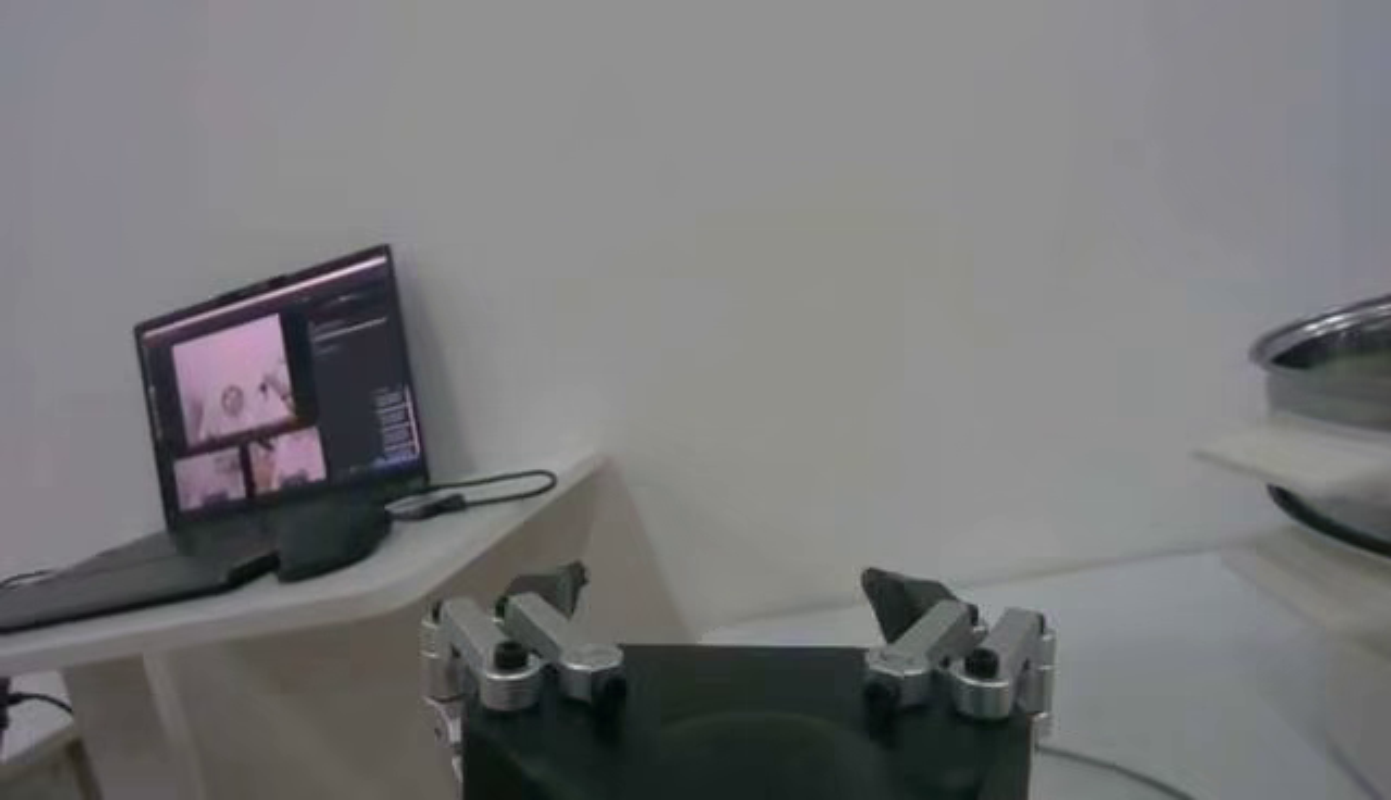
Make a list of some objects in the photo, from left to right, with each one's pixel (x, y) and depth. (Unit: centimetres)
black laptop: [277, 407], 77.2 cm
black cable: [429, 503], 59.2 cm
metal pot: [1333, 366], 38.1 cm

